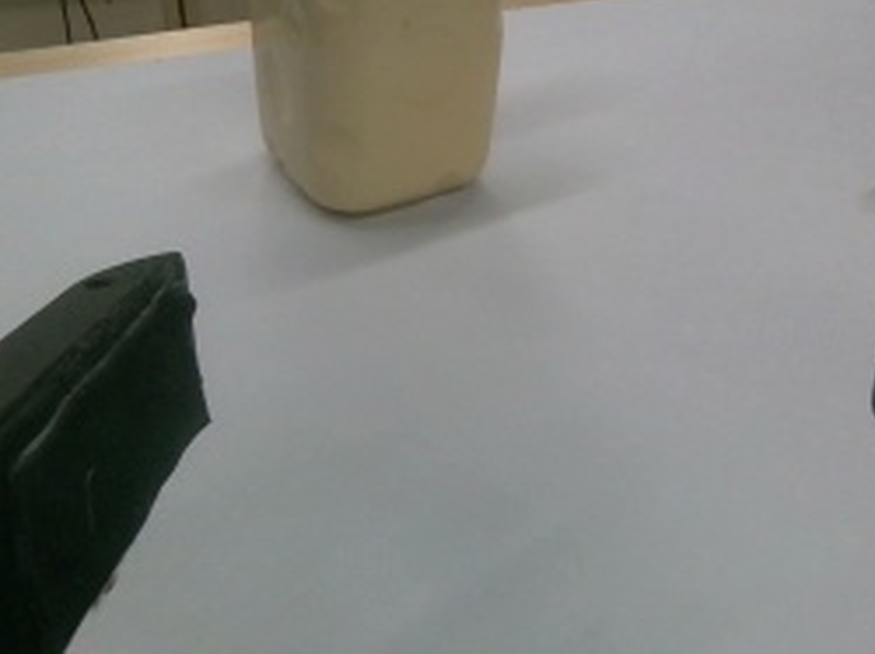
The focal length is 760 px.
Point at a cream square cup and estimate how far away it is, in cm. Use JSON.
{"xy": [376, 40], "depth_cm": 25.7}
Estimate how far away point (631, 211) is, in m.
0.322
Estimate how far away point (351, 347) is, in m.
0.243
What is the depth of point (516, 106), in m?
0.401
